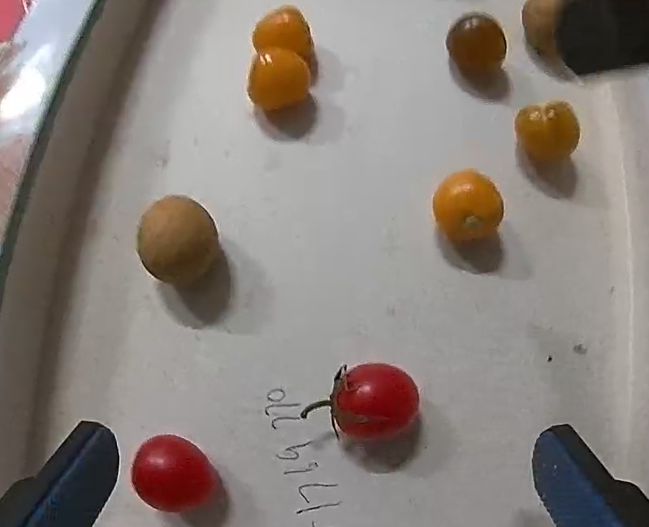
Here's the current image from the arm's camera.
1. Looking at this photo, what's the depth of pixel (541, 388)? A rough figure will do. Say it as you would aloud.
Six inches
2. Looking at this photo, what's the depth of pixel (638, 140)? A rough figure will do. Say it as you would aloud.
Six inches
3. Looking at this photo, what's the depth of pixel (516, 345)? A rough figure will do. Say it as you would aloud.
Six inches
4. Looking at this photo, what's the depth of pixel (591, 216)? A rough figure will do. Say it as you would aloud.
Six inches
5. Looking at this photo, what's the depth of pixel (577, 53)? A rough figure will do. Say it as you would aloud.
Three inches
